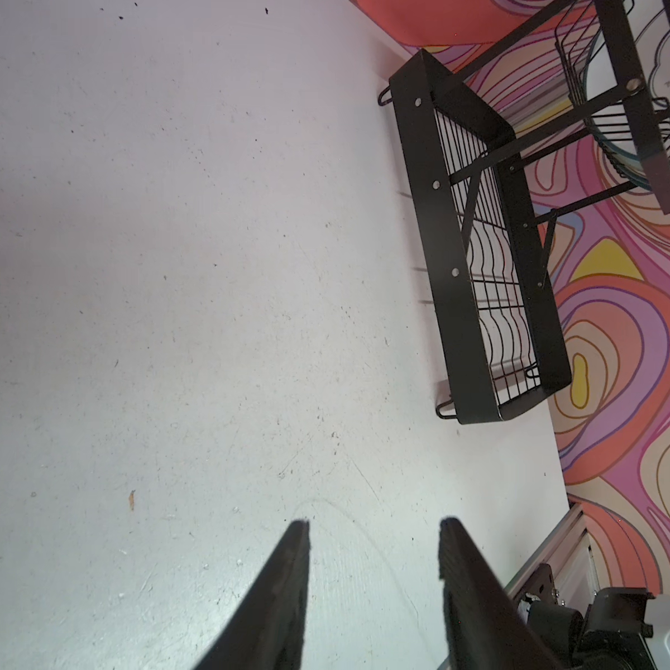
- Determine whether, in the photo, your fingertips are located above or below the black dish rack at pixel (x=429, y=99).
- Below.
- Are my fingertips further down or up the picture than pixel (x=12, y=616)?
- Up.
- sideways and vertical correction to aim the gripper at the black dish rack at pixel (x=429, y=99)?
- 62 mm to the right; 114 mm up.
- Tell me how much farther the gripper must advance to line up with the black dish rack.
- 415 mm.
